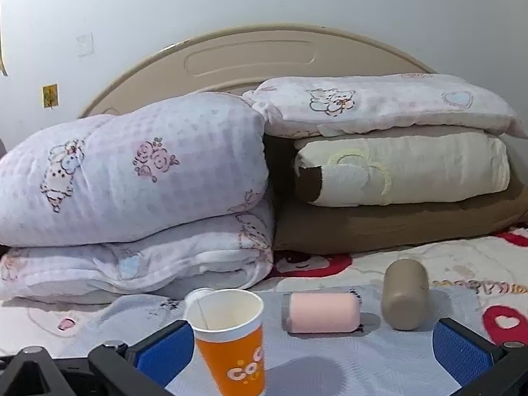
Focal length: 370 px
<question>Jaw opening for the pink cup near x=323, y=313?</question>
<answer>6.5 cm</answer>
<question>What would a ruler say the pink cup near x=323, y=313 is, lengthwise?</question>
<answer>11.7 cm</answer>
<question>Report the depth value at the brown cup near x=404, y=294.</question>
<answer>52.6 cm</answer>
